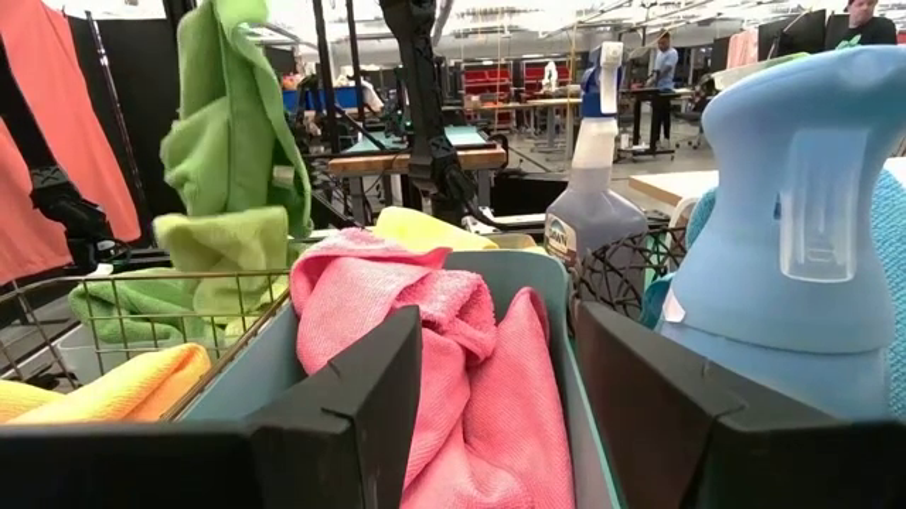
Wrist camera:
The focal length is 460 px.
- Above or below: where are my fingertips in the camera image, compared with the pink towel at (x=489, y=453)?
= above
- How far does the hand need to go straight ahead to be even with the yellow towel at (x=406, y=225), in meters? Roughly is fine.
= 0.41
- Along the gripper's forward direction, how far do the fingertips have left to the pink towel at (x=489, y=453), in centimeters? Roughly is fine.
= 13
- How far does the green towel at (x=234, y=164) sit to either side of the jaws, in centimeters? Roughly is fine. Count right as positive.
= -20
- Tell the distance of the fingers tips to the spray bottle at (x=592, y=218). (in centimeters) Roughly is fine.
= 35
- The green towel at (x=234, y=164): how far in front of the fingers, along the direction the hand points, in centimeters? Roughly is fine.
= 31
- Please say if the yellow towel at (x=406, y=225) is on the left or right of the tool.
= left
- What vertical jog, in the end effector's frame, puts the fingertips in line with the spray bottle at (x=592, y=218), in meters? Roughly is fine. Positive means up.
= -0.06
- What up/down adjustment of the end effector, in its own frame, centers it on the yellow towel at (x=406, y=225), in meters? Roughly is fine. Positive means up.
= -0.10
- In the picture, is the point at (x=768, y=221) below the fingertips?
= no
